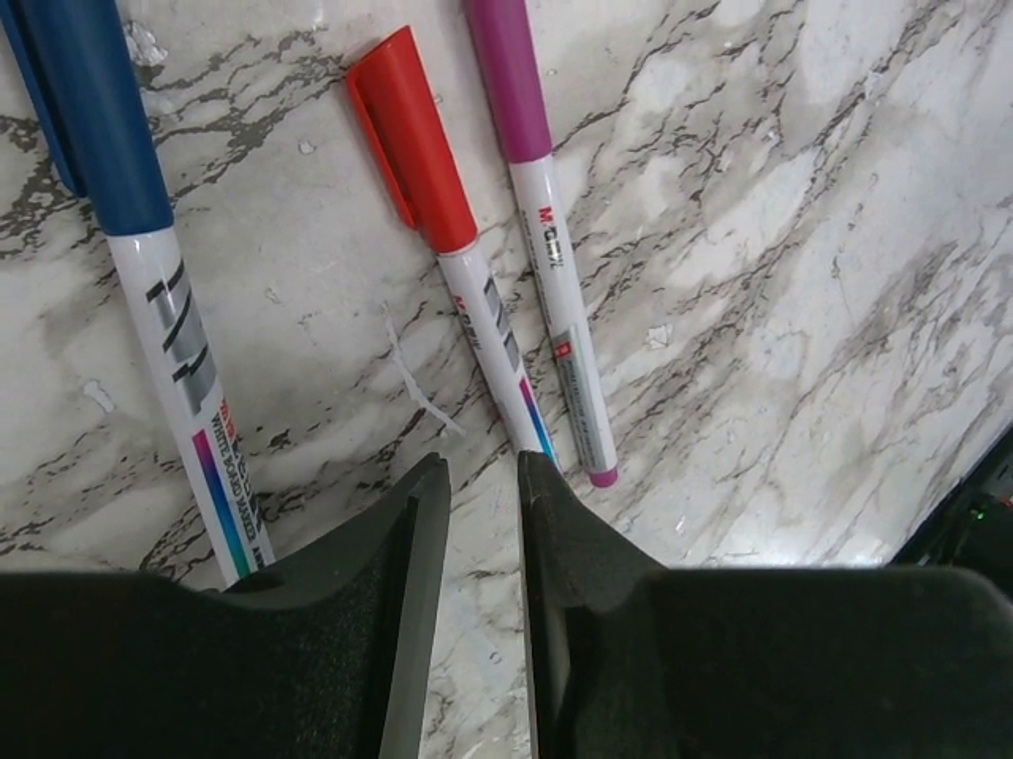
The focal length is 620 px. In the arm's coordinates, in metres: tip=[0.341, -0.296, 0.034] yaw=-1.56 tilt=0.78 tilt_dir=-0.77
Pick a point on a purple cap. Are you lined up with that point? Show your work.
Purple cap: pixel (500, 30)
Going straight down, the gripper lands at: (452, 444)
Gap right in the picture ~ 0.007 m
Gap up in the picture ~ 0.093 m
Picture right, in the arm's axes = (cos(yaw), sin(yaw)) = (cos(-1.56), sin(-1.56)) = (0.011, -1.000)
Picture up, in the arm's axes = (-sin(yaw), cos(yaw)) = (1.000, 0.011)
Move = gap right * picture right + gap up * picture up = 0.007 * (0.011, -1.000) + 0.093 * (1.000, 0.011) = (0.093, -0.006) m
New position = tip + move = (0.341, -0.296) + (0.093, -0.006) = (0.434, -0.302) m
Length of the move = sqrt(0.093**2 + (-0.006)**2) = 0.093 m
Lined up (within 0.02 m)? 0.093 >= 0.02, so no
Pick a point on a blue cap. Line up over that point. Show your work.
Blue cap: pixel (68, 43)
Going straight down, the gripper lands at: (452, 444)
Gap right in the picture ~ -0.066 m
Gap up in the picture ~ 0.085 m
Picture right, in the arm's axes = (cos(yaw), sin(yaw)) = (cos(-1.56), sin(-1.56)) = (0.011, -1.000)
Picture up, in the arm's axes = (-sin(yaw), cos(yaw)) = (1.000, 0.011)
Move = gap right * picture right + gap up * picture up = -0.066 * (0.011, -1.000) + 0.085 * (1.000, 0.011) = (0.084, 0.067) m
New position = tip + move = (0.341, -0.296) + (0.084, 0.067) = (0.425, -0.229) m
Length of the move = sqrt(0.084**2 + 0.067**2) = 0.107 m
Lined up already (within 0.02 m)? 0.107 >= 0.02, so no
